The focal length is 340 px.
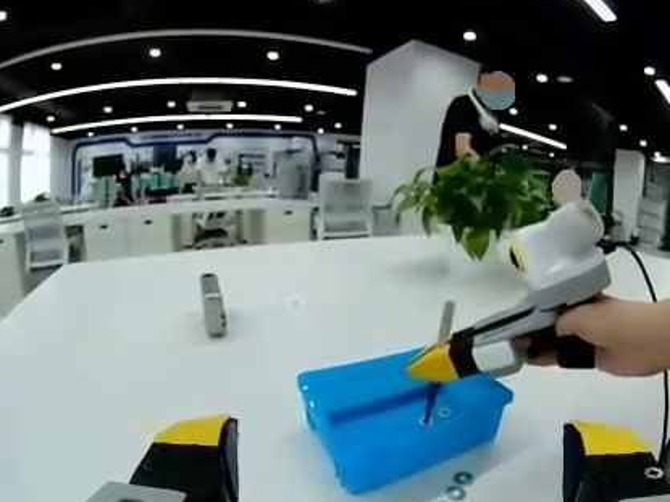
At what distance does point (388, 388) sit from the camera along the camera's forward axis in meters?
0.333

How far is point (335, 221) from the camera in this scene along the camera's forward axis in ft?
9.988

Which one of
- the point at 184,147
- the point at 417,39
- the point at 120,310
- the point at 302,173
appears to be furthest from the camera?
the point at 184,147

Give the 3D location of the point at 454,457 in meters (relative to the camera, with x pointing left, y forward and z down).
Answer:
(-0.096, 0.246, 0.182)

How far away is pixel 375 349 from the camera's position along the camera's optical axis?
17.99 inches

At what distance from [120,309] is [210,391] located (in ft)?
1.170

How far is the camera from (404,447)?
21.7 cm

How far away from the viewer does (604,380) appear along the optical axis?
1.034ft

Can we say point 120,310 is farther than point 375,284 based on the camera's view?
No

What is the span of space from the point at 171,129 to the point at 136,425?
595.8 centimetres

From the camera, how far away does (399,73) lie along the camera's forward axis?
10.198 feet

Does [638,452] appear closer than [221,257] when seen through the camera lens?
Yes

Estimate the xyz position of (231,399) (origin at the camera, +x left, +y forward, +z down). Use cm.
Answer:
(12.0, 34.0, 16.0)

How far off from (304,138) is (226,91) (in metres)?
1.579

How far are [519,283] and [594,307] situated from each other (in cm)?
61.9

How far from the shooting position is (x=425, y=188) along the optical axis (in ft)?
2.631

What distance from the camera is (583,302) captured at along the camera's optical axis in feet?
0.652

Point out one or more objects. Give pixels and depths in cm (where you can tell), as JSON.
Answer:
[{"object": "container", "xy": [372, 444]}, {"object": "potted plant", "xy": [481, 199], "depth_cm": 65.7}]
